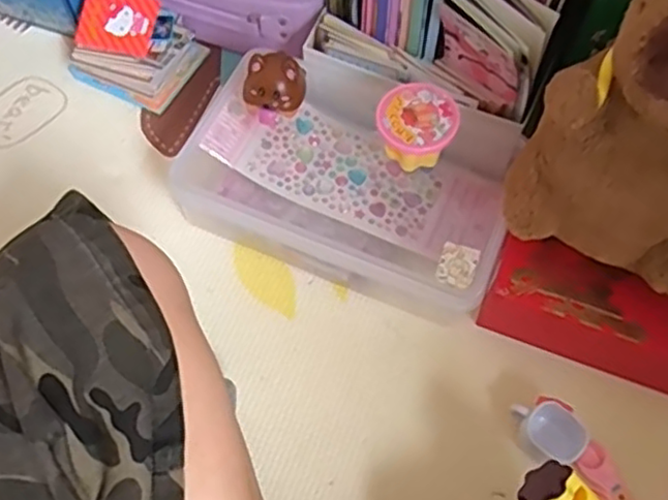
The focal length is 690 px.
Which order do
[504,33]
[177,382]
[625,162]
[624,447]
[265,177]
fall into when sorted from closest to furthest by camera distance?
[177,382] < [625,162] < [504,33] < [624,447] < [265,177]

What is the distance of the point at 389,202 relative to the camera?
2.128ft

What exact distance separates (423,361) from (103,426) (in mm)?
301

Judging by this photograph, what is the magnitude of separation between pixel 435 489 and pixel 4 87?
585 mm

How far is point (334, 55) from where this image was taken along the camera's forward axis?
2.111 ft

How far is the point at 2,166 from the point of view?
678mm

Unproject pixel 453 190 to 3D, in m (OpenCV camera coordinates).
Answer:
(0.114, -0.057, 0.657)

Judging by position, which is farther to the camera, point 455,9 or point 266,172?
point 266,172

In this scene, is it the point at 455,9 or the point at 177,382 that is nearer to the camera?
the point at 177,382

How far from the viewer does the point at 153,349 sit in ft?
1.30

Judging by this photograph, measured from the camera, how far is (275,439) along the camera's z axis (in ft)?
1.85

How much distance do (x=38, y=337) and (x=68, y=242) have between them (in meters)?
0.06

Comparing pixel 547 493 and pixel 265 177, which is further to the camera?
pixel 265 177

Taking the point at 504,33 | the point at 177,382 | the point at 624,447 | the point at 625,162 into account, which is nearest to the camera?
the point at 177,382

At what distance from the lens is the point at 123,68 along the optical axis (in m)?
0.69

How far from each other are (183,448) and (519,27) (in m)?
0.38

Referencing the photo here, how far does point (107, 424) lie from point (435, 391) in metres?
0.30

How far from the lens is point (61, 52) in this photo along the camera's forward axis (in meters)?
0.75

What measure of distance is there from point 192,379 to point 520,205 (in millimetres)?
264

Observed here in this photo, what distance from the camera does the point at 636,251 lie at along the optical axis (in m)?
0.50

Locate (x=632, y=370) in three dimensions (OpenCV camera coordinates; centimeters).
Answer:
(23.6, 9.5, 54.7)

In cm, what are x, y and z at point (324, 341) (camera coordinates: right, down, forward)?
(-0.9, 8.0, 60.3)

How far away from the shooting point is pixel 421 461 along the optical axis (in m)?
0.56
